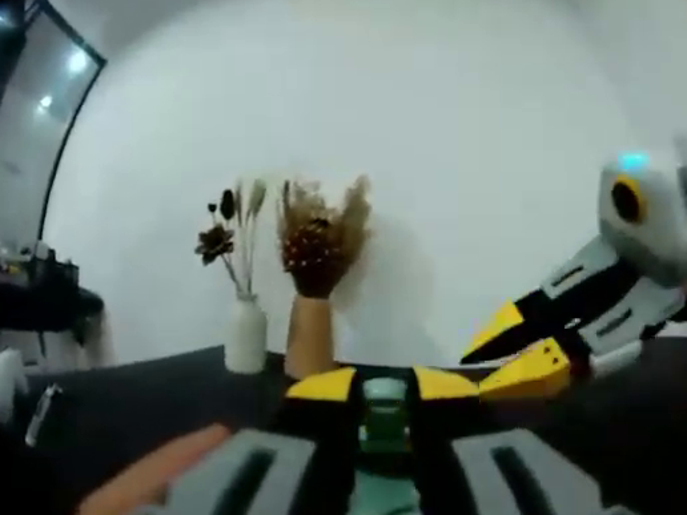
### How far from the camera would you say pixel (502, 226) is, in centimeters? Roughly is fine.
Roughly 52 cm.

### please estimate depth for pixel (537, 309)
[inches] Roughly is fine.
Roughly 6 in.

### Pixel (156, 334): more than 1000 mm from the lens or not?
No.

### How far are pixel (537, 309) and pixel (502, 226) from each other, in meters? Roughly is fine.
Roughly 0.44 m.

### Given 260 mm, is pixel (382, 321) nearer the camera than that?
No.

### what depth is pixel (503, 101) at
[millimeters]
Roughly 543 mm.

